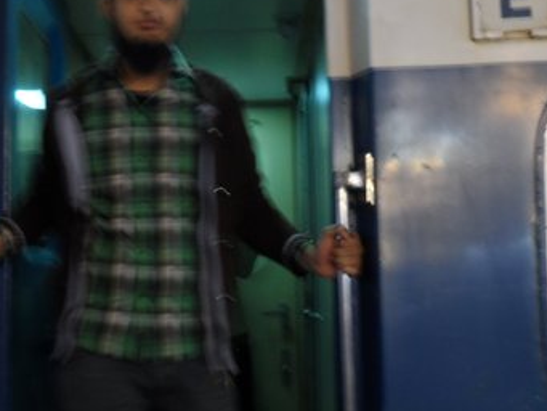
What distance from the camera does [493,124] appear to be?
2110 mm

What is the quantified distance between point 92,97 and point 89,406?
795 mm

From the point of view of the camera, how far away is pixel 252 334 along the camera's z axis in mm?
5243

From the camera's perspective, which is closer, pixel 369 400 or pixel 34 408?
pixel 369 400

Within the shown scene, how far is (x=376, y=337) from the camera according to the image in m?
2.09

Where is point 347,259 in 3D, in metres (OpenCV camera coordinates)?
(0.17, 0.12, 2.08)

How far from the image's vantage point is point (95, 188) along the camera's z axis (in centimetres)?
225

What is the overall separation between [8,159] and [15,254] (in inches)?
11.2

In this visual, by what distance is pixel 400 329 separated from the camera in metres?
2.06

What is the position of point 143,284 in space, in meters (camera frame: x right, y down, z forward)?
(-0.33, 0.20, 2.21)

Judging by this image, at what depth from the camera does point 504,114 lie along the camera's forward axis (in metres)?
2.11

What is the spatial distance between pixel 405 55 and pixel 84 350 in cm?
105

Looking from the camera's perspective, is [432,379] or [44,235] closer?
[432,379]

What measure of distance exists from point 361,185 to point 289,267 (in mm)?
347

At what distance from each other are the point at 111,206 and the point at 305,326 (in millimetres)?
2674

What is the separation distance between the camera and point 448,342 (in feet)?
6.76

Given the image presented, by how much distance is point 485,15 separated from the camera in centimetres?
212

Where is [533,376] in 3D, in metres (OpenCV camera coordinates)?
(0.58, 0.39, 2.07)

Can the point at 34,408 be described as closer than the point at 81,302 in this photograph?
No

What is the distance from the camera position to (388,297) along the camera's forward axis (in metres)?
2.07

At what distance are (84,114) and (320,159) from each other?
135cm
